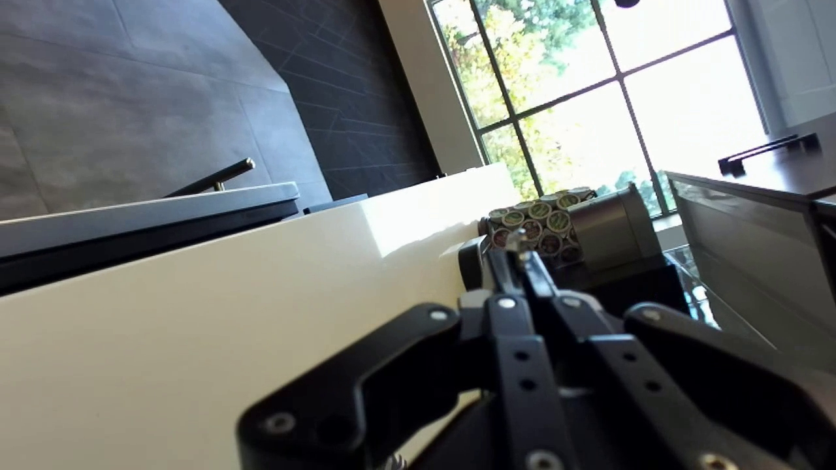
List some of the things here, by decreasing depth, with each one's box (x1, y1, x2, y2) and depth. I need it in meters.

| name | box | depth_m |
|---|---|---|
| window | [429, 0, 765, 216] | 3.983 |
| coffee pod | [502, 211, 525, 230] | 1.058 |
| coffee pod | [491, 228, 510, 248] | 1.055 |
| coffee pod | [528, 202, 552, 223] | 1.040 |
| coffee pod | [557, 193, 581, 210] | 1.035 |
| coffee pod | [522, 220, 543, 249] | 1.035 |
| coffee pod | [538, 230, 563, 257] | 1.022 |
| coffee pod | [546, 210, 571, 234] | 1.013 |
| coffee pod | [558, 243, 583, 265] | 1.011 |

